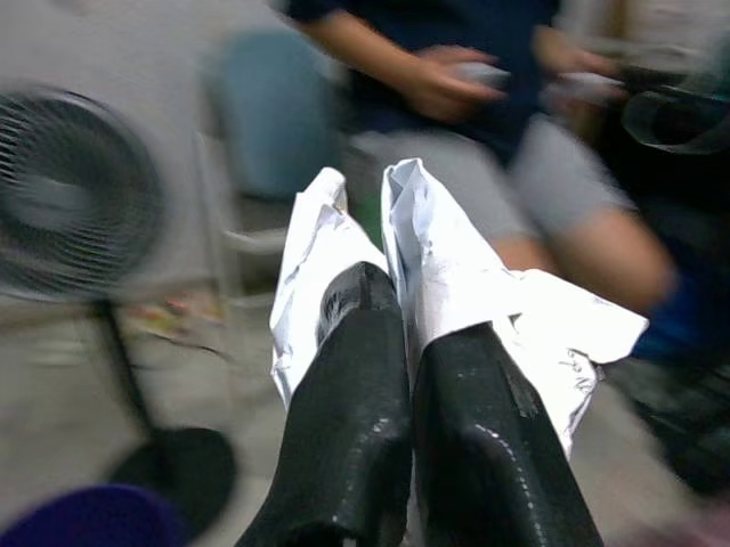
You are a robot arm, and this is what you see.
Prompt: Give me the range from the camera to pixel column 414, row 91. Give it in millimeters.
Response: 756 millimeters.

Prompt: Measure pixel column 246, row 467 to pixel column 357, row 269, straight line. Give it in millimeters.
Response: 962 millimeters.

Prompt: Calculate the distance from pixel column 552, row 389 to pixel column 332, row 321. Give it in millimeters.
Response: 50 millimeters.

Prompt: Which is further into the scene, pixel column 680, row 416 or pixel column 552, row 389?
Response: Pixel column 680, row 416.

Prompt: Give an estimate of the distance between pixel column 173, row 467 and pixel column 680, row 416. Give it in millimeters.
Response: 1001 millimeters.

